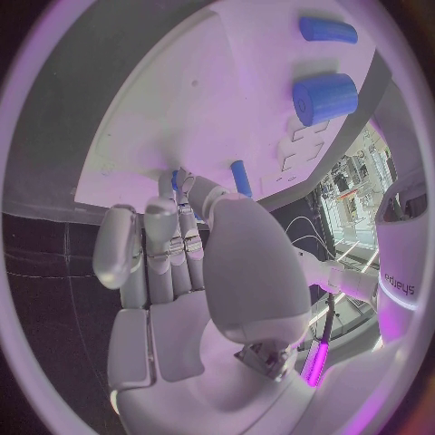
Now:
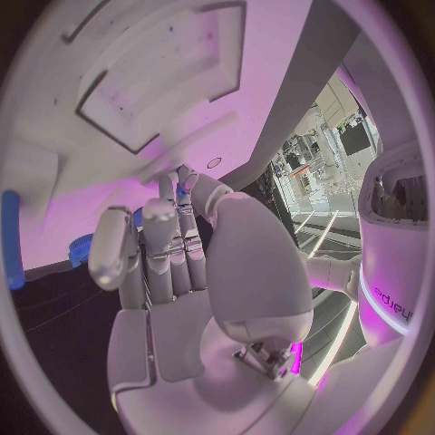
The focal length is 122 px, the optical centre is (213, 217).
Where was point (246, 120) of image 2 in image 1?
[312, 160]
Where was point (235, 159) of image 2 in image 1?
[300, 177]
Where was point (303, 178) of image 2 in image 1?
[350, 203]
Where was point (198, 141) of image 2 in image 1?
[292, 167]
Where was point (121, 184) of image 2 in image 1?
[256, 178]
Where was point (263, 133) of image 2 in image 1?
[318, 164]
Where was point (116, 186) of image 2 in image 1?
[253, 178]
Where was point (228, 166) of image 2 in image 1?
[296, 181]
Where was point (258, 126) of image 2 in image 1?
[317, 161]
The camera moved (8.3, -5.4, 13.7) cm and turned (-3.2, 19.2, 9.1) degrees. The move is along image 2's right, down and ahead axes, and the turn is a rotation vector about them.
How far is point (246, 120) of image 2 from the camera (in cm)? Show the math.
Match in image 1: (312, 160)
Lens distortion: too large to triangulate
Depth by eye ~ 11.7 cm
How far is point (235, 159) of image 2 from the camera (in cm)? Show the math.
Match in image 1: (300, 177)
Lens distortion: too large to triangulate
Depth by eye ~ 20.2 cm
